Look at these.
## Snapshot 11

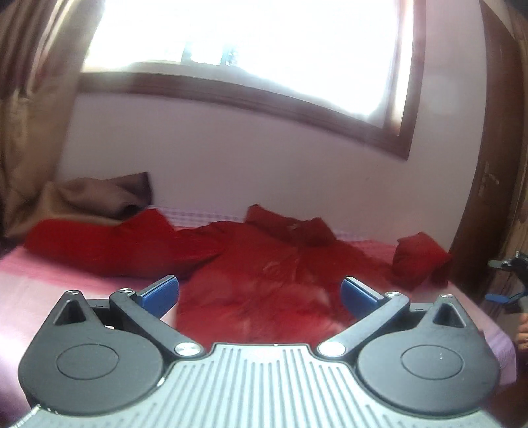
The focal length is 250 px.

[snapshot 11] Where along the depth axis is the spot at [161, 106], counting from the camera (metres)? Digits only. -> 0.612
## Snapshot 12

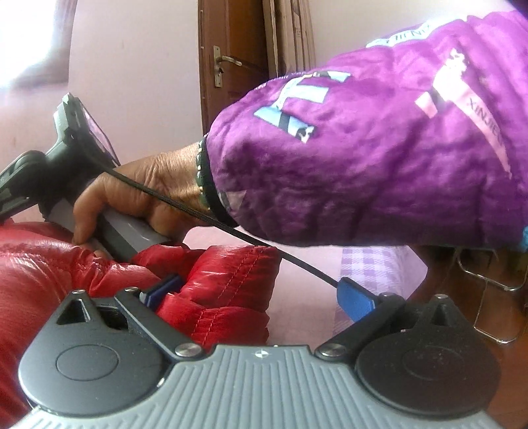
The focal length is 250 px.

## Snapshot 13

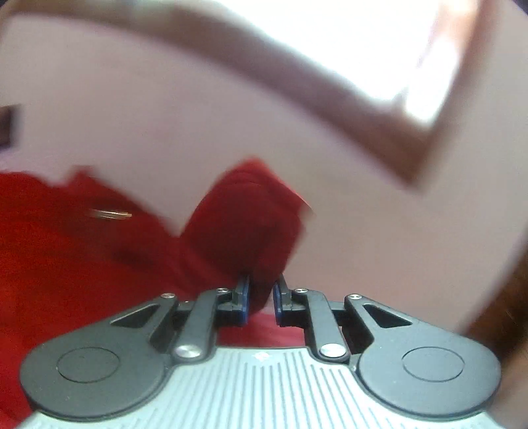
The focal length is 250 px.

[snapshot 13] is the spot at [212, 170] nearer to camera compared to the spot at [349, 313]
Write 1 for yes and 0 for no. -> 0
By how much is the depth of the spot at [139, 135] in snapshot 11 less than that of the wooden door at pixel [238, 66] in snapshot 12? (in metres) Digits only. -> 0.242
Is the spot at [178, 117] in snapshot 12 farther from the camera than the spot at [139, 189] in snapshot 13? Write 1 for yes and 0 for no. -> 1
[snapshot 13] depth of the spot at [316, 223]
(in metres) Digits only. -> 0.365
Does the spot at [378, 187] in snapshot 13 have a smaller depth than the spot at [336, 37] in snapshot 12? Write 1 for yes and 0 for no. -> 1
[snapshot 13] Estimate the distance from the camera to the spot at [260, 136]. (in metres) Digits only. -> 0.335
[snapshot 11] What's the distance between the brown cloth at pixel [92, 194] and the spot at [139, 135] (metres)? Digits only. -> 0.227
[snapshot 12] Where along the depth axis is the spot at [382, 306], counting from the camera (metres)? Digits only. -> 0.084
